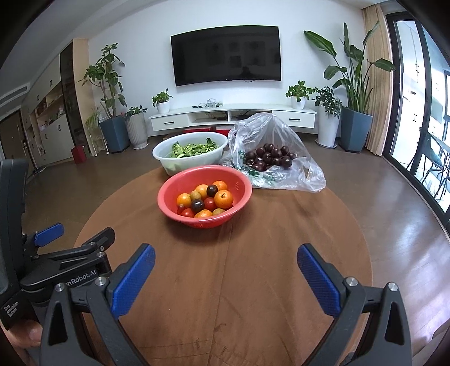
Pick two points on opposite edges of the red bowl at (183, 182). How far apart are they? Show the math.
True span ≈ 18.8 cm
Edge pixels: (157, 196), (250, 196)
Span in the image = 250 - 157 = 93 px
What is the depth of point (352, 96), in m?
1.358
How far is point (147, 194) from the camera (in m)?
0.449
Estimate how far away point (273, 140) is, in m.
0.495
